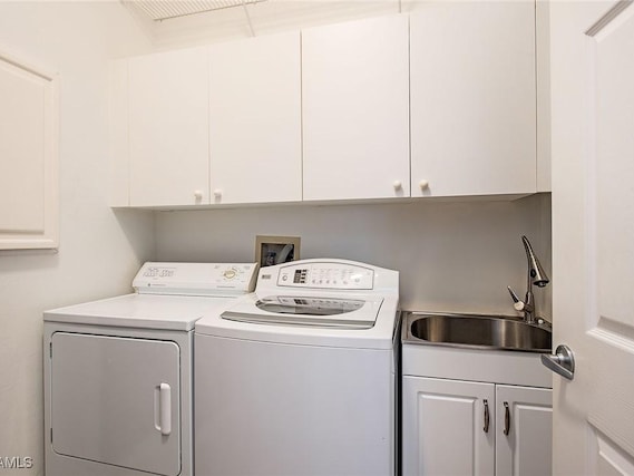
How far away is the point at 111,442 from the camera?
129 centimetres

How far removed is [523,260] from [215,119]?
1659 millimetres

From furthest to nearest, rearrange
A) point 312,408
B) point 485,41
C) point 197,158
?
point 197,158, point 485,41, point 312,408

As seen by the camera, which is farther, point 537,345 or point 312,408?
point 537,345

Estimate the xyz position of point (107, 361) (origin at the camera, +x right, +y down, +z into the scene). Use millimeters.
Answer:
(-815, 481, 1288)

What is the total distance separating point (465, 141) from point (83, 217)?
1763 millimetres

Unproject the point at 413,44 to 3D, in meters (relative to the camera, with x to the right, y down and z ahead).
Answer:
(0.40, -0.81, 1.40)

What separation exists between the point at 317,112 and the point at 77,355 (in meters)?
1.42

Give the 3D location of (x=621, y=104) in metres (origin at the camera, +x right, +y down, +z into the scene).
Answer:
(0.58, -0.25, 0.65)

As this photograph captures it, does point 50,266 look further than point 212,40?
No

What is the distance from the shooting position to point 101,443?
4.26 ft

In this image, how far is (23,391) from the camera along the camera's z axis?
134cm

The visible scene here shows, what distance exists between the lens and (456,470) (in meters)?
1.22

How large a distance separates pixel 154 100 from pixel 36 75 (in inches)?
18.3

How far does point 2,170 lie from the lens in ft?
4.05

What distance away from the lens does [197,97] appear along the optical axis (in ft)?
5.34

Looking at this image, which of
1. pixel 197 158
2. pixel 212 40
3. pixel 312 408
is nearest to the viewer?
pixel 312 408

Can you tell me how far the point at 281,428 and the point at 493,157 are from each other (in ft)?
4.17

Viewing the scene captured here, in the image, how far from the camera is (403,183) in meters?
1.42

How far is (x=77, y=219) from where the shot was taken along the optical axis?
1562 millimetres

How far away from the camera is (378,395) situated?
40.6 inches

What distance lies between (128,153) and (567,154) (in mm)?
1844

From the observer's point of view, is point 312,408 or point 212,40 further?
point 212,40
